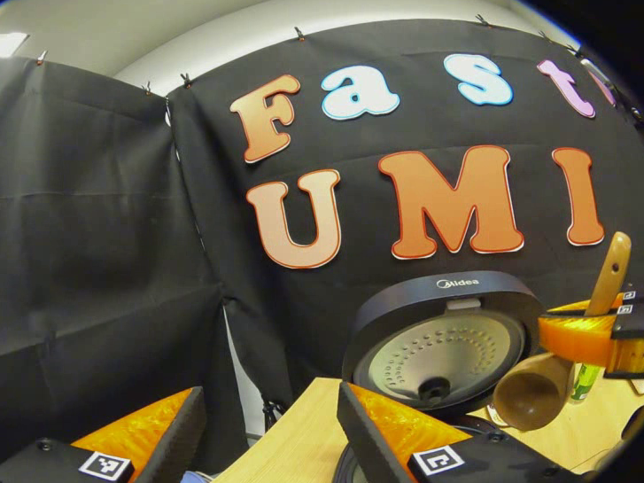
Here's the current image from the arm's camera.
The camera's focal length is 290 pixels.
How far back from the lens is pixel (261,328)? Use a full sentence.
The range from the camera to pixel (261,328) is 101.7 centimeters.
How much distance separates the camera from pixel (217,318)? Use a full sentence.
Pixel (217,318) is at a depth of 98.0 centimeters.
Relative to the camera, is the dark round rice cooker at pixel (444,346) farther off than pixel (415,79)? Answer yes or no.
no
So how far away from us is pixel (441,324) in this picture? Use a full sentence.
The camera is separated from pixel (441,324) by 25.3 centimeters.
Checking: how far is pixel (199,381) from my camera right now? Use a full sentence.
The distance between the lens and pixel (199,381) is 80.1 centimeters.
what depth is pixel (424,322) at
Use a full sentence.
Relative to the camera, pixel (424,322) sits at a depth of 24.6 centimeters.
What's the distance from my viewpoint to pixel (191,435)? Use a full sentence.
Pixel (191,435) is at a depth of 9.1 centimeters.
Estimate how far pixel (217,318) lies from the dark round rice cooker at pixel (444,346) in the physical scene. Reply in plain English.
Straight-line distance, the dark round rice cooker at pixel (444,346) to pixel (217,318): 91.1 centimeters.
